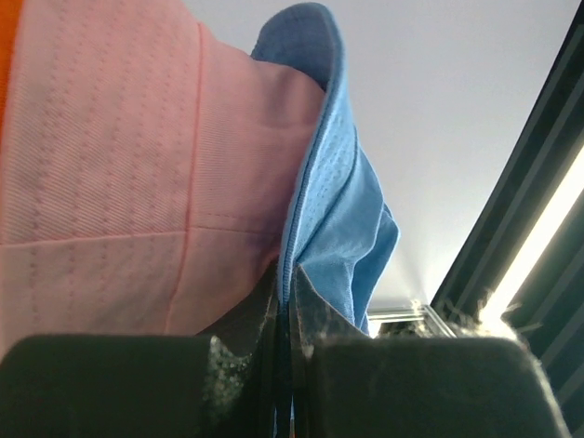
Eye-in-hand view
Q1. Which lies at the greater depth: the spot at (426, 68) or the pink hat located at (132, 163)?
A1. The spot at (426, 68)

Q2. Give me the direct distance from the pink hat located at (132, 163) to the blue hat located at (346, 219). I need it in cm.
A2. 9.1 centimetres

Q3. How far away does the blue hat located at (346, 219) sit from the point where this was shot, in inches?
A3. 6.4 inches

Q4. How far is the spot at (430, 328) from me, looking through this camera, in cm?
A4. 106.8 centimetres

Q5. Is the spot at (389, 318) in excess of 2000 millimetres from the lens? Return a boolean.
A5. False

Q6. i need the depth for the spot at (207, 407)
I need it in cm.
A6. 3.3 centimetres

